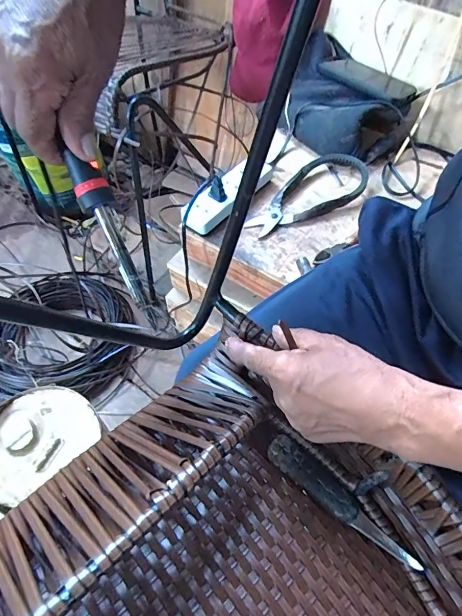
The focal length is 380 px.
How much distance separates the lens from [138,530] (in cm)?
23.7

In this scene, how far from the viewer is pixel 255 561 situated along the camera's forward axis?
30.9 cm

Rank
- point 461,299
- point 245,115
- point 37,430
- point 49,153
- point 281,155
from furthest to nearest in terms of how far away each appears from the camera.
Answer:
point 245,115
point 281,155
point 37,430
point 461,299
point 49,153

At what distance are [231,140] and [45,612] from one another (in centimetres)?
108.9

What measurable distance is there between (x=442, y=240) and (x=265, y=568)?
0.300 m

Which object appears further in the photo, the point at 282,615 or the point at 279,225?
the point at 279,225

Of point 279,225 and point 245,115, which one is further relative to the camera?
point 245,115

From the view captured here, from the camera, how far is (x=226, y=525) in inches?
12.64

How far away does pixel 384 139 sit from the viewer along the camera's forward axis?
66.1 cm

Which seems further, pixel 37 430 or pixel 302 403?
pixel 37 430

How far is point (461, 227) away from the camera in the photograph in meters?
0.285

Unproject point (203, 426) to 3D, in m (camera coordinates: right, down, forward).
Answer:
(-0.023, 0.097, 0.310)

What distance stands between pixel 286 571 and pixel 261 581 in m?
0.022

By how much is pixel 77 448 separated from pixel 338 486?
1.139 ft

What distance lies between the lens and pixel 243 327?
350 millimetres

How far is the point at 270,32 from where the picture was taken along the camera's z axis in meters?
0.660

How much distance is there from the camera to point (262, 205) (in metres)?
0.591

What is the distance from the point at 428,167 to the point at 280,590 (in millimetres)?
644

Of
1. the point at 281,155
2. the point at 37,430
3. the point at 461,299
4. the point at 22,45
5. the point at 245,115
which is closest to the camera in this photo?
the point at 22,45

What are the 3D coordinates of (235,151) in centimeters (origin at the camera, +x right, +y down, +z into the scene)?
(1.2, -45.1, 109.6)

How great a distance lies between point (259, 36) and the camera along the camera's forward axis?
66.6cm

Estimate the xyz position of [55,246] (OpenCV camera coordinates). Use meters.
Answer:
(-0.452, -0.158, 0.982)

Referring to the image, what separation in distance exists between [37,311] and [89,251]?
829mm
